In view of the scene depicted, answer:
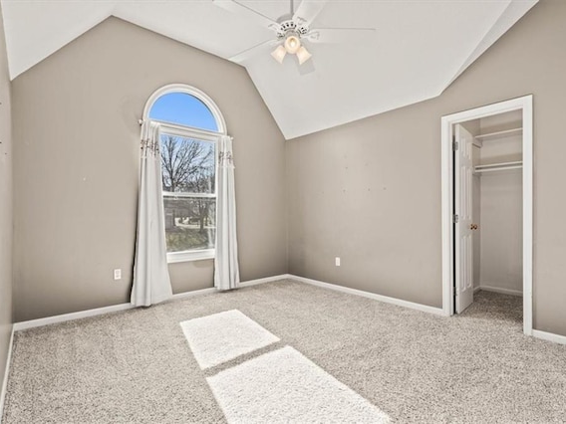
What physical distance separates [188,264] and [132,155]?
5.04ft

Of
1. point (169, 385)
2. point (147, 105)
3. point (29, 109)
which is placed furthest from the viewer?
point (147, 105)

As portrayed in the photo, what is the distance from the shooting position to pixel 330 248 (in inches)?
182

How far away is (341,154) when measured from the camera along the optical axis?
442 cm

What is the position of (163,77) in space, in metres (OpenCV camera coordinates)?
(-1.49, -1.69, 3.94)

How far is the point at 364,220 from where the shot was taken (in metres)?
4.15

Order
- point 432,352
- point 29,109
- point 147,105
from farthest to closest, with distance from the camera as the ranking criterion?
point 147,105
point 29,109
point 432,352

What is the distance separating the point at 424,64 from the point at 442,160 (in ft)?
3.33

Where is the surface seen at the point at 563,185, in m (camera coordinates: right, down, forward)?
(2.32, -0.22, 2.60)

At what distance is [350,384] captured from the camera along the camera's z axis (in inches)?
79.5

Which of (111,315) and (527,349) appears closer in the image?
(527,349)

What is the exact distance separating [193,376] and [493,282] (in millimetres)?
4185

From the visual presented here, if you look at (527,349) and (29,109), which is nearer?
(527,349)

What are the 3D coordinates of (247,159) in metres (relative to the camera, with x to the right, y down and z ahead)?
(-0.54, -0.80, 4.79)

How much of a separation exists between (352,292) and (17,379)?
3.48 metres

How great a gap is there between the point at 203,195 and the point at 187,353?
236 cm

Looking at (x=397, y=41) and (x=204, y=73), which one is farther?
(x=204, y=73)

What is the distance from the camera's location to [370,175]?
4070mm

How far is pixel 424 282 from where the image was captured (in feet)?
11.6

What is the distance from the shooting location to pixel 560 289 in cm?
264

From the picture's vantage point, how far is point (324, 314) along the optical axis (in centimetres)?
345

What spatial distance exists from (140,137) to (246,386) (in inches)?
119

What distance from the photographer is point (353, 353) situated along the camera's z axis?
8.09 ft
